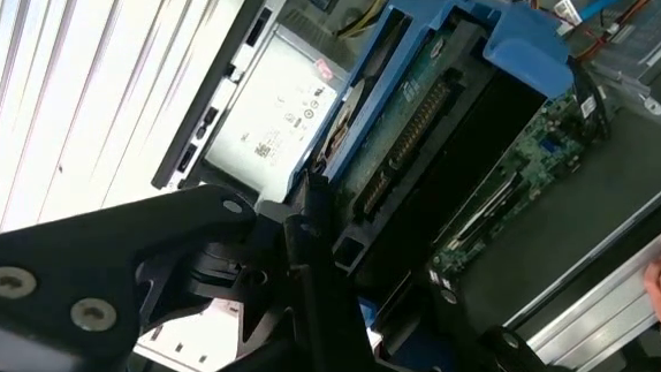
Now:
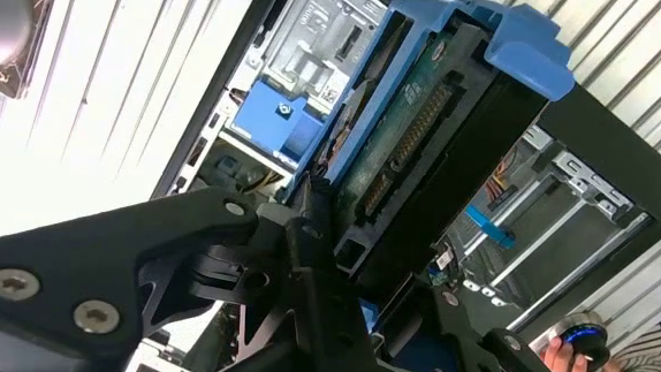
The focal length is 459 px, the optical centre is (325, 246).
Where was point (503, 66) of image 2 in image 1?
moved
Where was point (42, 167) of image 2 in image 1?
[90, 17]
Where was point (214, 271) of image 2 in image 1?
moved
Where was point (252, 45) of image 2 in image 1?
out of view
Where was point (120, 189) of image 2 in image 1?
[183, 46]
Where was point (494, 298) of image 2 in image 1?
out of view
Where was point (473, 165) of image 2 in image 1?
moved
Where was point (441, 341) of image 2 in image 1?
on the gripper
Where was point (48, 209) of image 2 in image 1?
[95, 74]
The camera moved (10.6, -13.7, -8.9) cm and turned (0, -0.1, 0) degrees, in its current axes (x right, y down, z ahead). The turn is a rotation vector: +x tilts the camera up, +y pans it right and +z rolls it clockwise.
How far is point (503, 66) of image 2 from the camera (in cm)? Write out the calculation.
Match in image 1: it moved, so can't triangulate
Depth by eye ≈ 9.8 cm
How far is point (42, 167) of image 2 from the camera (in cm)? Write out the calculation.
Match in image 1: (90, 17)
Lens distortion: small
Corrected for the turn = (90, 17) rotated by (0, 0.1, 0) degrees = (91, 17)
Shift in y = 17 - 167 = -150 px
Pixels from centre = 17 - 246 = -229 px
Depth = (focal length × move down - pixels from centre × move ahead) / shift = (459 × (-13.7) - (-229) × (-8.9)) / (-150) = (-6288.3 - 2038.1) / (-150) = -8326.4 / (-150) = 55.5 cm
